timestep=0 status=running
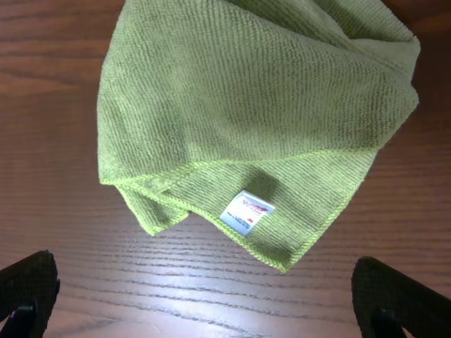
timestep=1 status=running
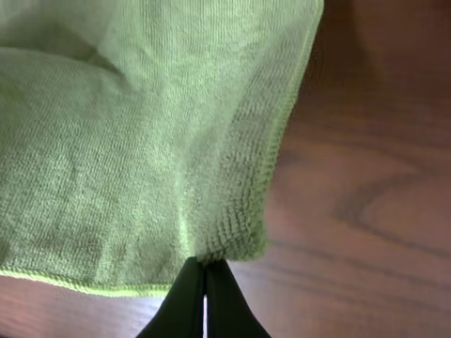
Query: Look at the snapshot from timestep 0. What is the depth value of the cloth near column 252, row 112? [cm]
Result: 14.7
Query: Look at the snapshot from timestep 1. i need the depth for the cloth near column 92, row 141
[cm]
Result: 19.8
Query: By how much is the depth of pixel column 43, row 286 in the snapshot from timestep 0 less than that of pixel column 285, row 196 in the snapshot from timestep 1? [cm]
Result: 13.5
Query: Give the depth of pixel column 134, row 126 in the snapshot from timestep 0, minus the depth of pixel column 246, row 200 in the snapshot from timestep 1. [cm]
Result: 4.6
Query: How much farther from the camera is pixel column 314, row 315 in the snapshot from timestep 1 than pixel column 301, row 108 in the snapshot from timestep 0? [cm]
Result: 7.9
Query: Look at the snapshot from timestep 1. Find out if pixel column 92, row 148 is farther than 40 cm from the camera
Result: No
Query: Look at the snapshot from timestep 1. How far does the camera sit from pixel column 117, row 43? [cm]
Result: 21.5
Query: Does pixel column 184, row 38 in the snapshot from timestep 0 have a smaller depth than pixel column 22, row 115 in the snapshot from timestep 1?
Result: Yes
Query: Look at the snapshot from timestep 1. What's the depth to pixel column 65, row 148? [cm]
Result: 18.9
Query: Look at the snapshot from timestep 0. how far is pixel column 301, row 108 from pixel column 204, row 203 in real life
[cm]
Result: 9.0
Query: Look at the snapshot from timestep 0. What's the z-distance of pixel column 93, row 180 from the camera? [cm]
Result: 22.4
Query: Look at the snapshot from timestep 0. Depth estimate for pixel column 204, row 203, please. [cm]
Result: 20.1
